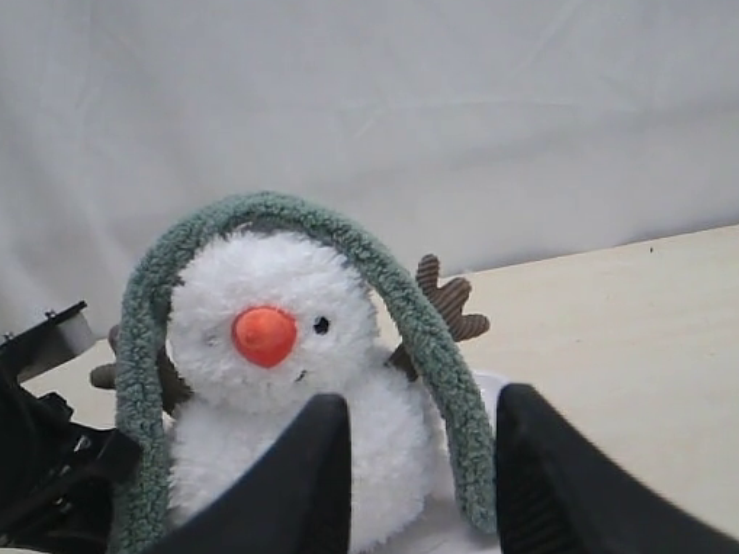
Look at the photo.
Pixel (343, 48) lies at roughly 24.8 inches from the camera.
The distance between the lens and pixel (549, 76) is 24.7 inches.
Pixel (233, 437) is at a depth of 14.1 inches.
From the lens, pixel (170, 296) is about 13.6 inches away.
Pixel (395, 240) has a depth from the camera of 27.9 inches.
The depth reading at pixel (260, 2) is 24.3 inches.
